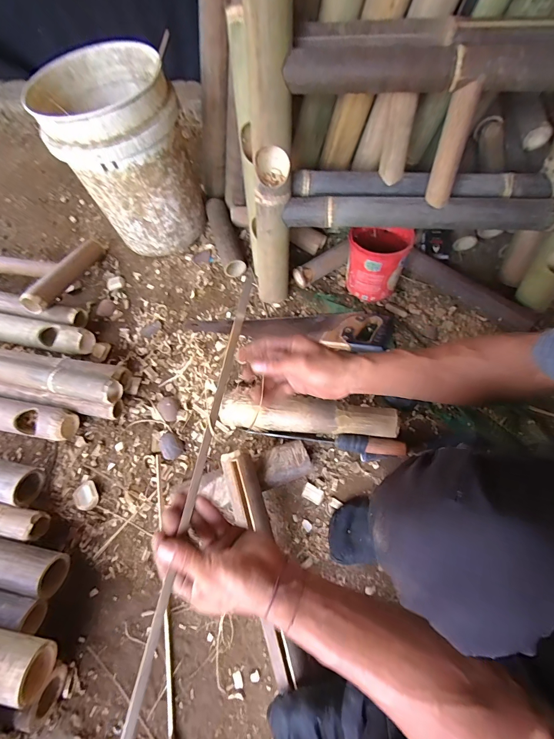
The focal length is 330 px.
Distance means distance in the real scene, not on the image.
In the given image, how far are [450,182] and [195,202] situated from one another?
0.625 metres

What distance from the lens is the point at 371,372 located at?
38.3 centimetres

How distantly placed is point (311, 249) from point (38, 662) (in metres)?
0.970

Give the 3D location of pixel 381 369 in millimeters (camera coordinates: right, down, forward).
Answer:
(122, 0, 382)

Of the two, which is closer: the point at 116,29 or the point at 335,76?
the point at 335,76

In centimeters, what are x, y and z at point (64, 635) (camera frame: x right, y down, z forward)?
(-37.0, 46.3, 57.2)

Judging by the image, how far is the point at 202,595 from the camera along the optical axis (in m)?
0.295

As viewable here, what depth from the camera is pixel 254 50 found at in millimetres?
521

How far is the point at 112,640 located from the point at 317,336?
0.702 m

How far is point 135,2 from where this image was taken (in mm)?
1258

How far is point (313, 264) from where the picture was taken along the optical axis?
84.7 centimetres

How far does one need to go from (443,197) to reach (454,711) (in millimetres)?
761

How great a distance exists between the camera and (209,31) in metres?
0.672

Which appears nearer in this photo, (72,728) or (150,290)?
(72,728)

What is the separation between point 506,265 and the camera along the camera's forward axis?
2.655ft

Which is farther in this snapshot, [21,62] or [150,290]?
[21,62]

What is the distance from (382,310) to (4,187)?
4.449 feet

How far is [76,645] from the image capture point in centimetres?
56.9

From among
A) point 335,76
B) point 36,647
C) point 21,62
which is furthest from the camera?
point 21,62

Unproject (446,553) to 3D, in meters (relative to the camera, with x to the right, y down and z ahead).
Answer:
(0.100, 0.109, 0.194)

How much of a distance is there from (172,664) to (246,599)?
0.414 metres

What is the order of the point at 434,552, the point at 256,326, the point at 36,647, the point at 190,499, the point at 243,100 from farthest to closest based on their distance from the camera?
the point at 256,326, the point at 243,100, the point at 36,647, the point at 190,499, the point at 434,552

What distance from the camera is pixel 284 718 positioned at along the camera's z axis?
447mm
